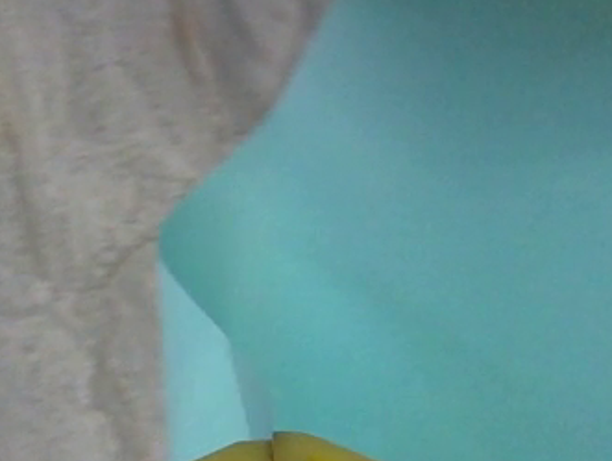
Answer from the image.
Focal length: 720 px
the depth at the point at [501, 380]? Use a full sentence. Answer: Along the camera's viewing axis, the point at [501, 380] is 118 millimetres out.
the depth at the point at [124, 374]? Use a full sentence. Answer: Along the camera's viewing axis, the point at [124, 374] is 153 millimetres out.
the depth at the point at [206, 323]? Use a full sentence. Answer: Along the camera's viewing axis, the point at [206, 323] is 146 millimetres out.
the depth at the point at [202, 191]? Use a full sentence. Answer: Along the camera's viewing axis, the point at [202, 191] is 152 millimetres out.
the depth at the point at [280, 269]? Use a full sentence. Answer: Along the camera's viewing axis, the point at [280, 269] is 141 millimetres out.
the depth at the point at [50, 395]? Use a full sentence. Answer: Along the camera's viewing axis, the point at [50, 395] is 162 millimetres out.
